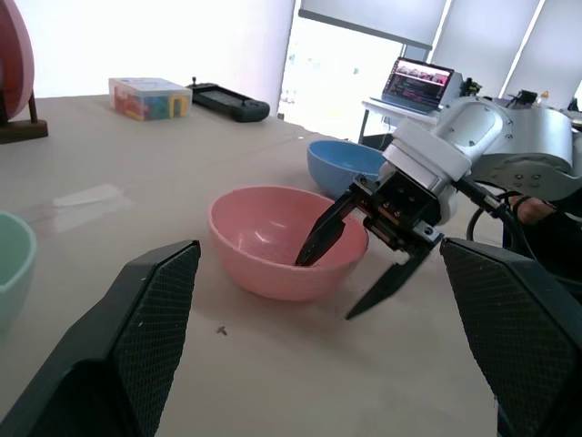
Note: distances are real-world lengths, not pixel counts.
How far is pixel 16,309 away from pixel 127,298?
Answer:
Looks like 0.18 m.
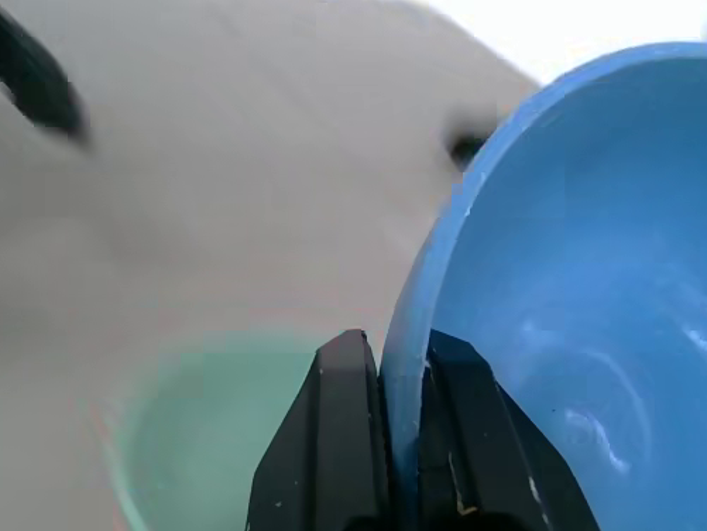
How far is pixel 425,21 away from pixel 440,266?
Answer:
Looks like 0.88 m.
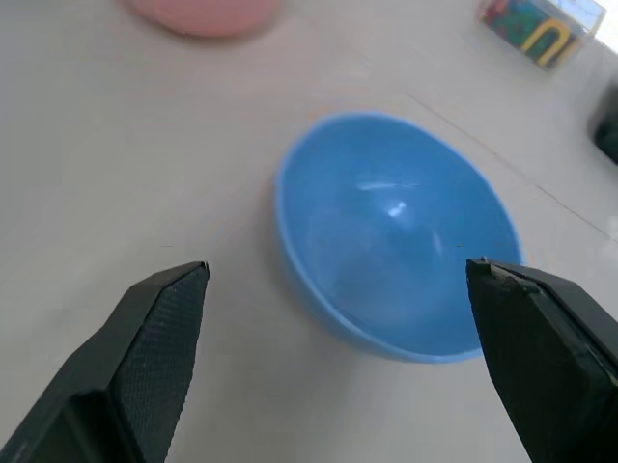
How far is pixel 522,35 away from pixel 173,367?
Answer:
Looks like 0.52 m.
